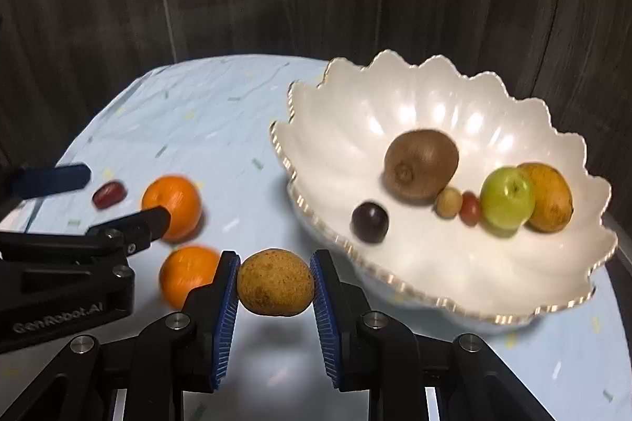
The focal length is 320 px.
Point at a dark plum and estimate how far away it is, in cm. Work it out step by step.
Location: (370, 222)
Endpoints: (363, 242), (376, 203)
Apparent size = sqrt((376 - 363)^2 + (242 - 203)^2) = 41 px
Actual size ≈ 2.8 cm
Depth = focal length * actual size / apparent size = 320 * 2.8 / 41 = 21.9 cm
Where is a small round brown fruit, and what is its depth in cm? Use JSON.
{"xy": [276, 282], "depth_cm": 9.9}
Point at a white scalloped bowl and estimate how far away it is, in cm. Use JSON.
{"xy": [427, 108], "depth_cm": 31.0}
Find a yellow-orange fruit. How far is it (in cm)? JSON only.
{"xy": [550, 205], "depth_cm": 18.2}
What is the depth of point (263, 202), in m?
0.26
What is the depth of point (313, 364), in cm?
16.4
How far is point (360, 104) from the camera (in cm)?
30.4
